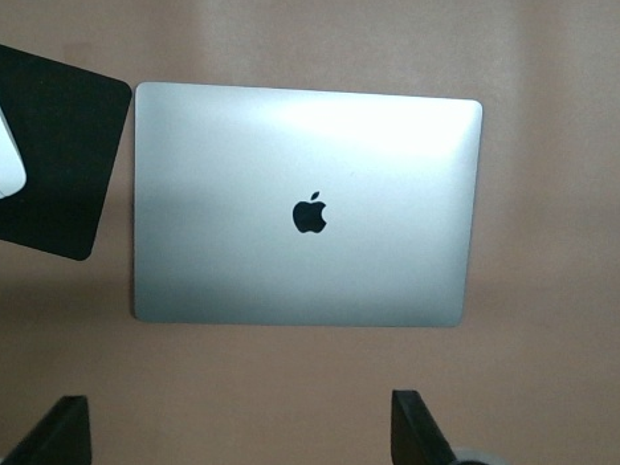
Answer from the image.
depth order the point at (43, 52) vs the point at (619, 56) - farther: the point at (619, 56)
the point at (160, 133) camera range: 42 centimetres
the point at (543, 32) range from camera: 46 centimetres
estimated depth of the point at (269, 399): 49 centimetres
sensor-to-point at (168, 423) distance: 48 centimetres
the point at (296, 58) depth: 44 centimetres
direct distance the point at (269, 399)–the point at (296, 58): 31 centimetres
